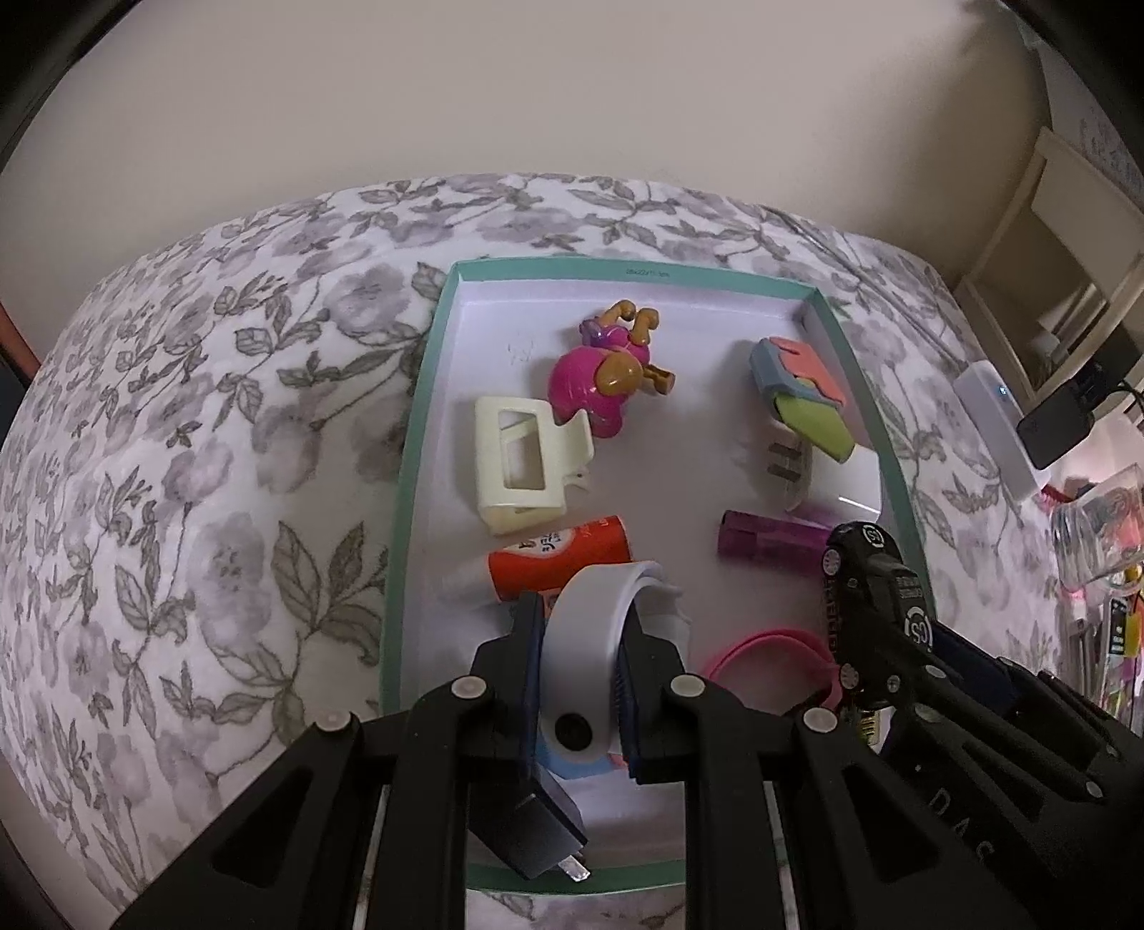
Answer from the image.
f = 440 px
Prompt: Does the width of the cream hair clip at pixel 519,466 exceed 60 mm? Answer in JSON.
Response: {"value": false}

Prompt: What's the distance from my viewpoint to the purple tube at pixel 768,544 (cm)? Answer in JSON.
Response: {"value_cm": 17.3}

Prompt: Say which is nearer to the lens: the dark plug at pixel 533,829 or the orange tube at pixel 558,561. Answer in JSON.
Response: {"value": "dark plug"}

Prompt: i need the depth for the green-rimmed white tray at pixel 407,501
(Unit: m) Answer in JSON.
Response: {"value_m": 0.166}

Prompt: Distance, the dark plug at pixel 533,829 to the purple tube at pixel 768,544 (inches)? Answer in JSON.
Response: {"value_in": 5.6}

